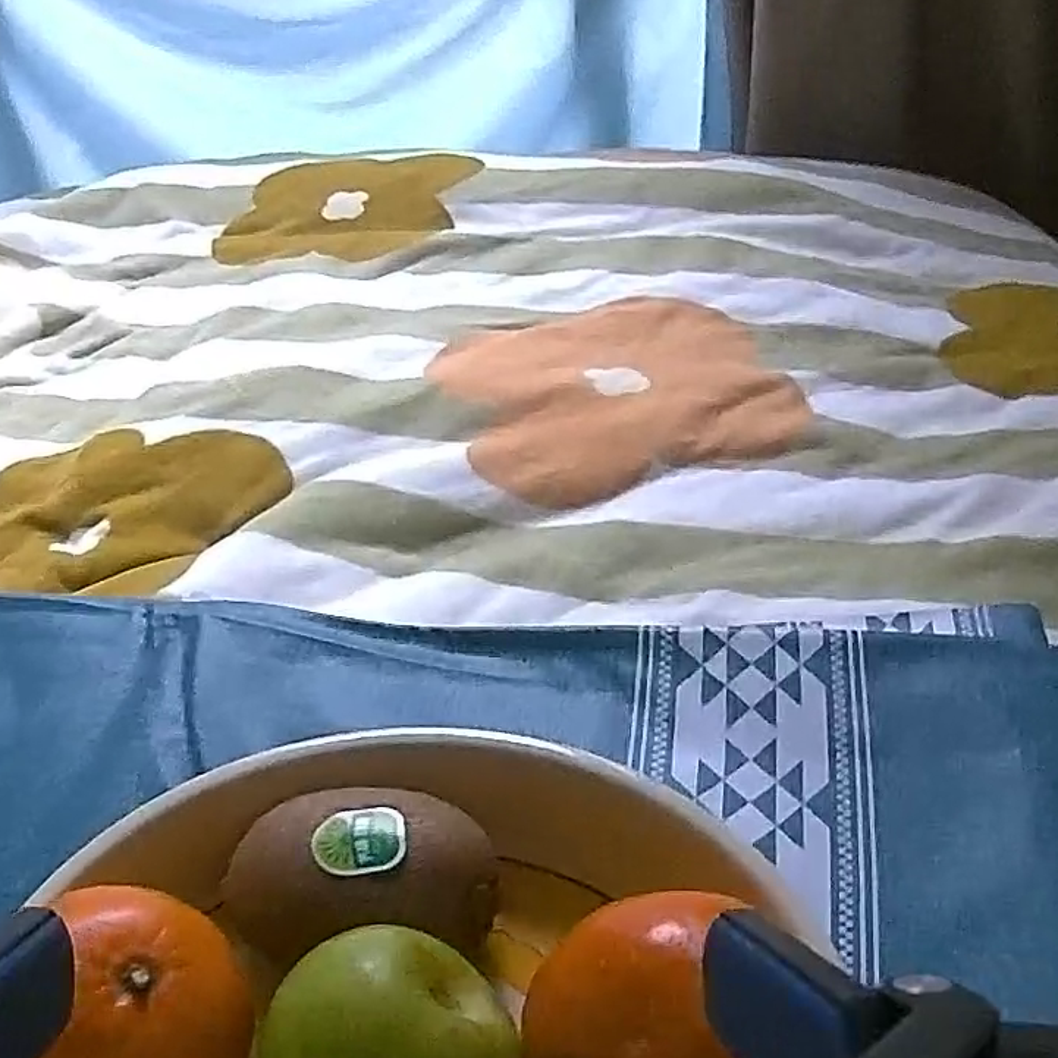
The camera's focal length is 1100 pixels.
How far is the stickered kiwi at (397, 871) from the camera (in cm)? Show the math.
Physical size ≈ 6.3 cm
Edge pixels: (224, 880), (496, 867)
Size in the image = √((496 − 224)² + (880 − 867)²) = 272 px
Distance = focal length × physical size / size in the image = 1100 × 6.3 / 272 = 25.5 cm
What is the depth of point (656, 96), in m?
1.335
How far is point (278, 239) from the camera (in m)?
1.071
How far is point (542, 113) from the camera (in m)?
1.380
